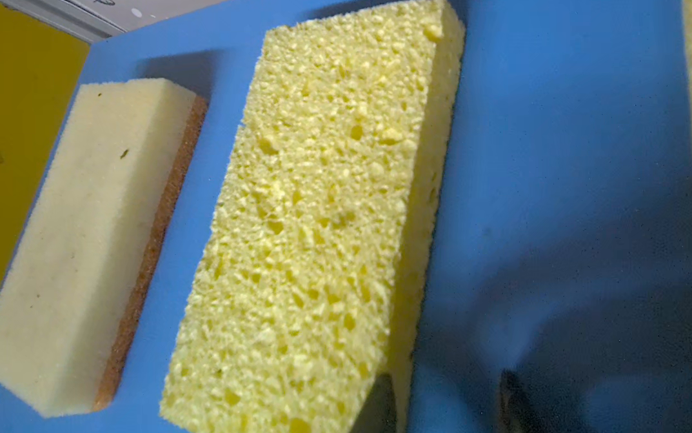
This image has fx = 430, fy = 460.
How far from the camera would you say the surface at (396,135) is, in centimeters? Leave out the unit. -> 11.4
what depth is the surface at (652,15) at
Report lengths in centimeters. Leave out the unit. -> 8.8
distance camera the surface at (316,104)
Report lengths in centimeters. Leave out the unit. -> 13.6
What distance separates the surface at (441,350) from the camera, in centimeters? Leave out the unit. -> 11.1
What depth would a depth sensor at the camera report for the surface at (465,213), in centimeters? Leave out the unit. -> 11.3
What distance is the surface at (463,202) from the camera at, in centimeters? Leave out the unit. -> 11.4
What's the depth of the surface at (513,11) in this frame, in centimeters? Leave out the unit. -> 11.4
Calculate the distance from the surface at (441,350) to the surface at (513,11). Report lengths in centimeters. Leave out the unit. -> 9.0
